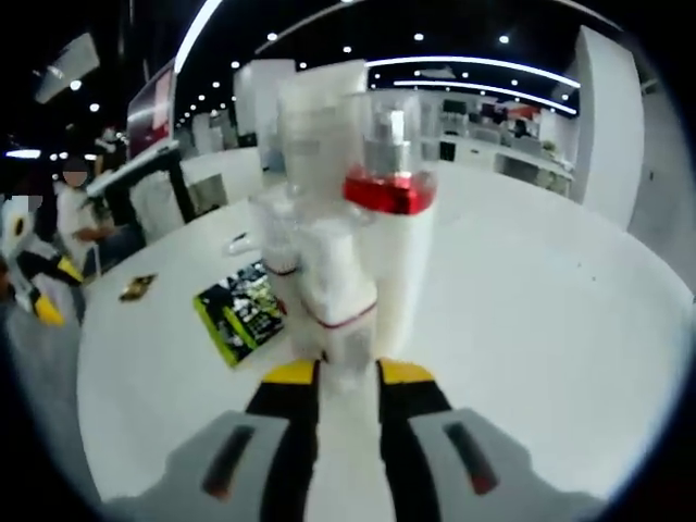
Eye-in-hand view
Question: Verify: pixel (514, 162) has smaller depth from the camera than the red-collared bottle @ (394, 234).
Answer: No

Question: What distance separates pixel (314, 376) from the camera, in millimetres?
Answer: Its depth is about 91 mm.

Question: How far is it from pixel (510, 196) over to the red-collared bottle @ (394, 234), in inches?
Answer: Just about 22.2 in.

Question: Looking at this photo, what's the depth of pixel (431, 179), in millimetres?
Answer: I'd say 88 mm.

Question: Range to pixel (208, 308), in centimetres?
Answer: I'd say 20.3 cm.

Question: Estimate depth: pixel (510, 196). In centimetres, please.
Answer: It's roughly 45.8 cm from the lens.

